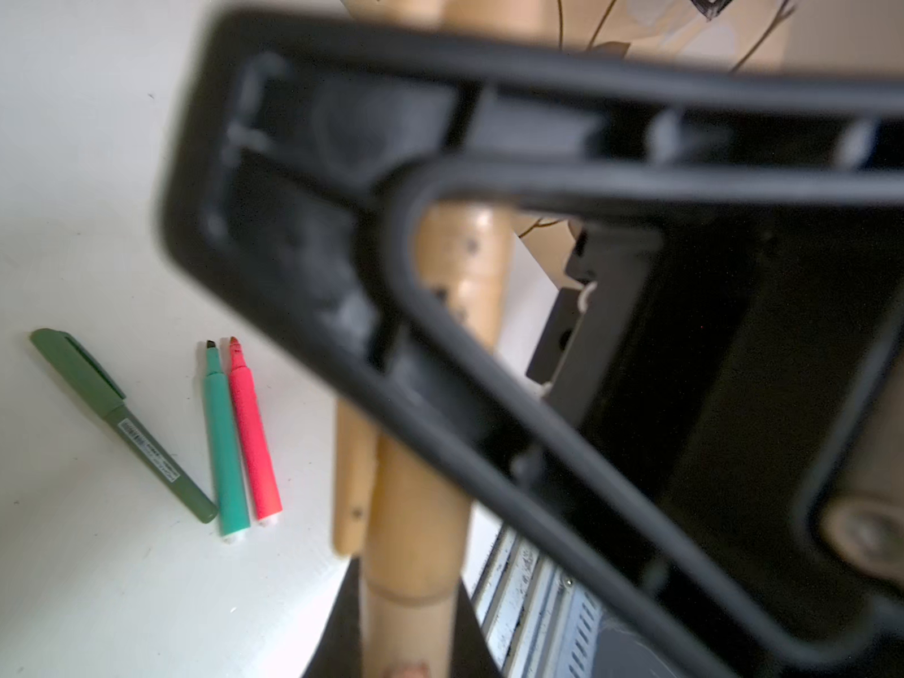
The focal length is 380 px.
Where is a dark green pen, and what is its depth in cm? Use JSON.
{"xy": [65, 354], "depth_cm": 21.2}
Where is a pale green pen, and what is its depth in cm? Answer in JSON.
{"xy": [216, 385], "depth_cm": 24.7}
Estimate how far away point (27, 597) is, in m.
0.172
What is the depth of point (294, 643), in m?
0.219
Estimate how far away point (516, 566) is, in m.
0.328
